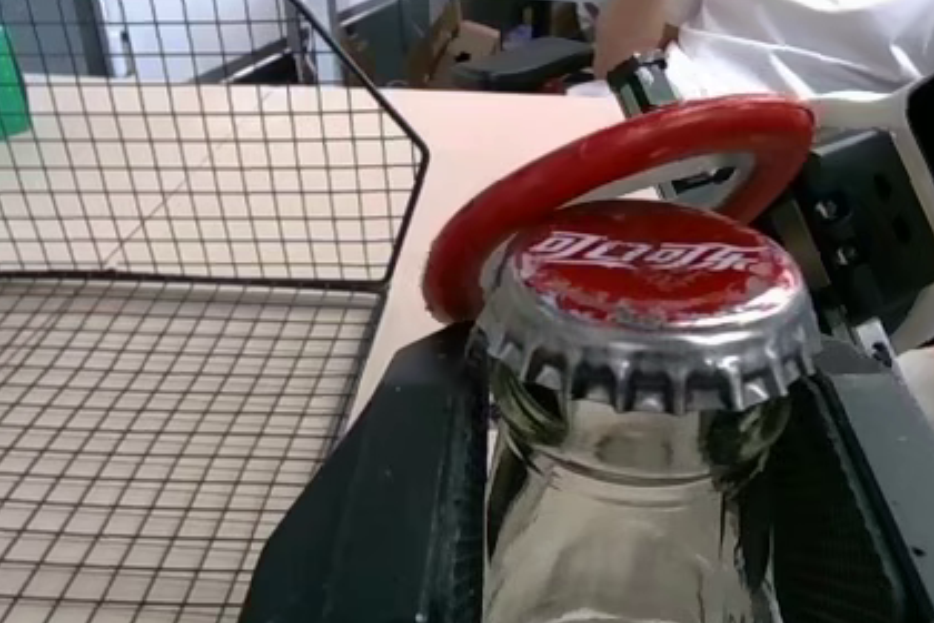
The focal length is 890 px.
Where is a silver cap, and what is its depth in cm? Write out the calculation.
Position in the image: (652, 308)
Opposite edges: (489, 298), (813, 314)
Size in pixels = √((813 − 489)² + (314 − 298)²) = 324 px
True size ≈ 2.8 cm
Distance = focal length × true size / size in pixels = 890 × 2.8 / 324 = 7.7 cm
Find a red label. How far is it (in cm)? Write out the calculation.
Position in the image: (617, 263)
Opposite edges: (512, 263), (792, 263)
Size in pixels = 792 − 512 = 280 px
True size ≈ 2.6 cm
Distance = focal length × true size / size in pixels = 890 × 2.6 / 280 = 8.3 cm
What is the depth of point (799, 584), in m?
0.08
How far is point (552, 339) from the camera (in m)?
0.07
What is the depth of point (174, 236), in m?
0.47
